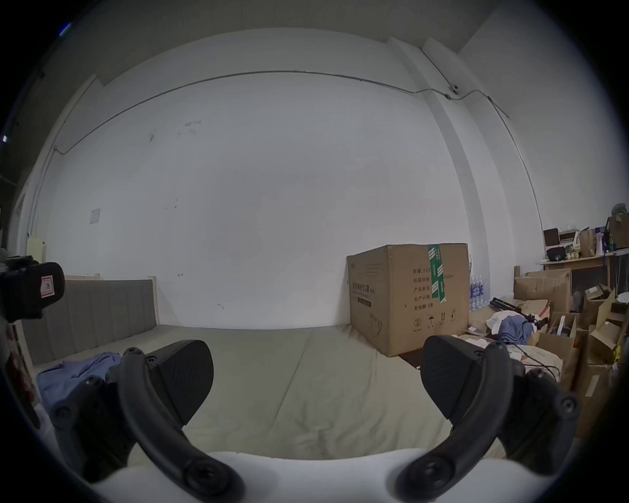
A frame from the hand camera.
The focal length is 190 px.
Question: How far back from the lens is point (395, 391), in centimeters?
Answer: About 43 centimeters from the camera.

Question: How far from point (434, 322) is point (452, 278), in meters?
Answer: 0.24 meters

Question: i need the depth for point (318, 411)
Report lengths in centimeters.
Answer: The depth is 39 centimeters.

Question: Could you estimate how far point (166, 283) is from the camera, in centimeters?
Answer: About 114 centimeters from the camera.

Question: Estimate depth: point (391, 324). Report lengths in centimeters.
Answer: 71 centimeters or so.

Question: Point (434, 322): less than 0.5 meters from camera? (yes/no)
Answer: no

